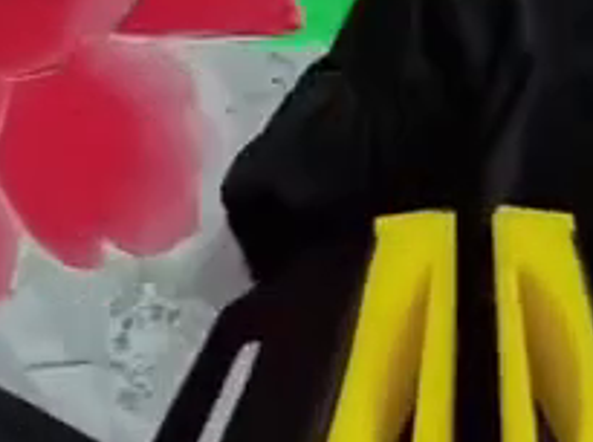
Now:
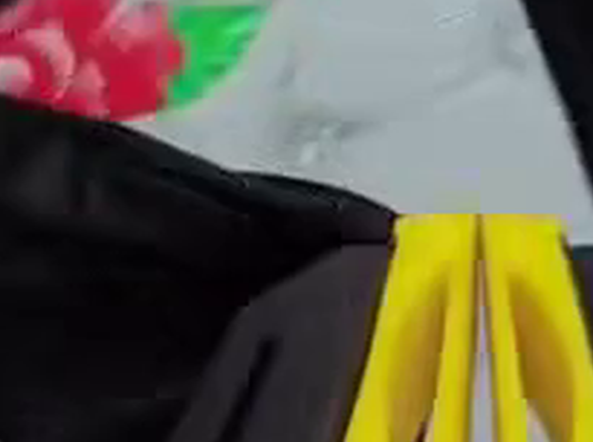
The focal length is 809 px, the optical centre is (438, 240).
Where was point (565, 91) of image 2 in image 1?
out of view
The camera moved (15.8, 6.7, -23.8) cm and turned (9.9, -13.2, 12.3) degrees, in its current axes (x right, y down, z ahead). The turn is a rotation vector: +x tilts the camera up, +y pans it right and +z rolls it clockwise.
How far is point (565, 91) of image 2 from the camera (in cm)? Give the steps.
Match in image 1: out of view, so can't triangulate
Depth by eye ≈ 39.7 cm
